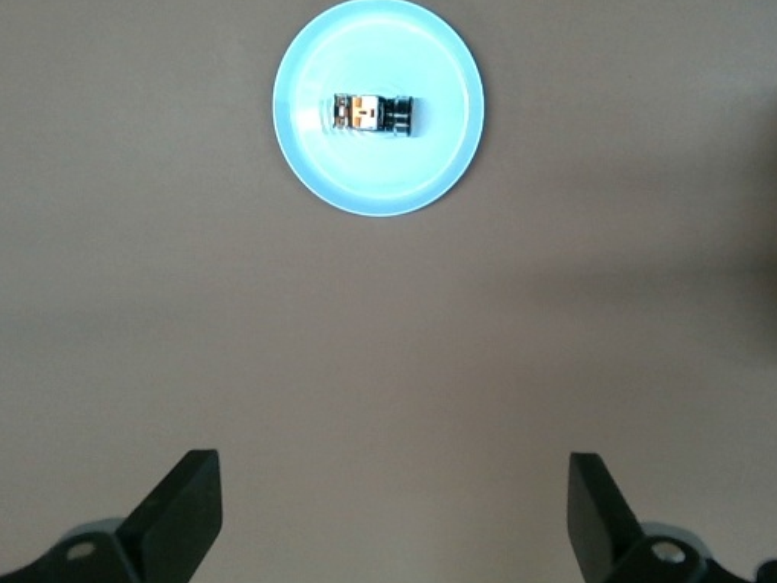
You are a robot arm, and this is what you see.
the plate at pixel column 385, row 48 sideways correction: 31 mm left
the plate at pixel column 385, row 48 camera depth: 513 mm
